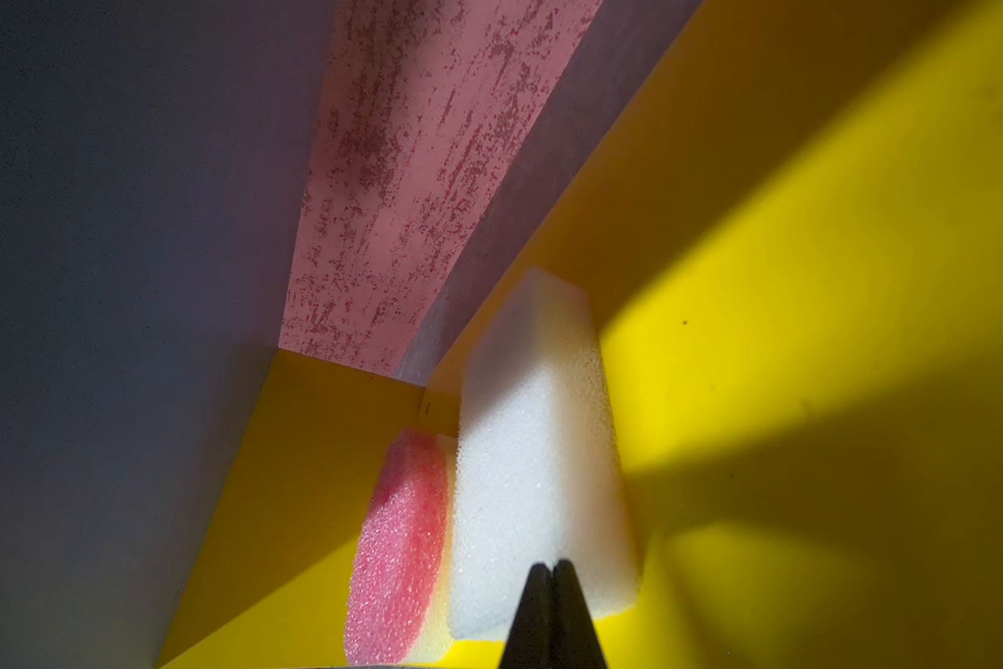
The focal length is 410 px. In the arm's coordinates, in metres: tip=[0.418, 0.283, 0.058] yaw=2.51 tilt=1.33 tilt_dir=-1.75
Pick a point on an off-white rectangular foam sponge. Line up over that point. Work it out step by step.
Off-white rectangular foam sponge: pixel (538, 490)
Going straight down, the gripper lands at: (615, 589)
Error right in the image ~ -0.007 m
Error up in the image ~ 0.022 m
Image right, in the arm's axes = (cos(yaw), sin(yaw)) = (cos(2.51), sin(2.51)) = (-0.807, 0.590)
Image up, in the arm's axes = (-sin(yaw), cos(yaw)) = (-0.590, -0.807)
Move = error right * image right + error up * image up = -0.007 * (-0.807, 0.590) + 0.022 * (-0.590, -0.807) = (-0.007, -0.022) m
Target = tip + move = (0.418, 0.283) + (-0.007, -0.022) = (0.411, 0.261) m
Length of the move = sqrt((-0.007)**2 + (-0.022)**2) = 0.023 m
Already lined up (within 0.02 m)? 0.023 >= 0.02, so no
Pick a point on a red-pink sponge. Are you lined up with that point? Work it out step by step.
Red-pink sponge: pixel (396, 625)
Going straight down, the gripper lands at: (615, 589)
Error right in the image ~ -0.119 m
Error up in the image ~ -0.004 m
Image right, in the arm's axes = (cos(yaw), sin(yaw)) = (cos(2.51), sin(2.51)) = (-0.807, 0.590)
Image up, in the arm's axes = (-sin(yaw), cos(yaw)) = (-0.590, -0.807)
Move = error right * image right + error up * image up = -0.119 * (-0.807, 0.590) + (-0.004) * (-0.590, -0.807) = (0.098, -0.067) m
Target = tip + move = (0.418, 0.283) + (0.098, -0.067) = (0.516, 0.216) m
Length of the move = sqrt(0.098**2 + (-0.067)**2) = 0.119 m
Lined up (within 0.02 m)? 0.119 >= 0.02, so no
